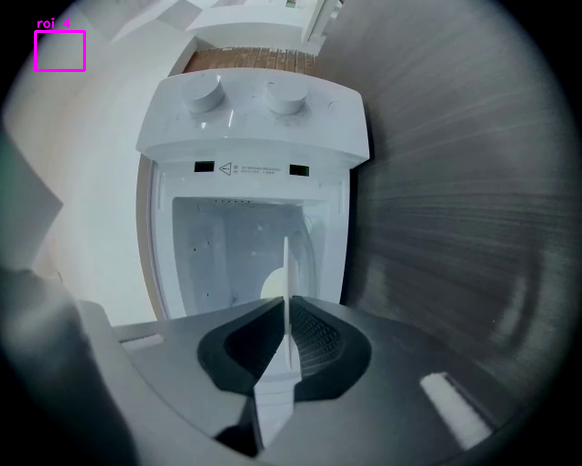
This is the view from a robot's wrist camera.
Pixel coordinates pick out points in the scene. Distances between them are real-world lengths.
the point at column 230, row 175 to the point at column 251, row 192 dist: 0.029 meters
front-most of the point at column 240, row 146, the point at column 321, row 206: the point at column 240, row 146
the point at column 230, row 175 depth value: 0.135 meters
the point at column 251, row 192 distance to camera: 0.144 meters
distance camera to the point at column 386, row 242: 0.126 meters
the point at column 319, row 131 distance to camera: 0.114 meters
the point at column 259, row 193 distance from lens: 0.146 meters
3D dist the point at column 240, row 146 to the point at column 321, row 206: 0.116 meters
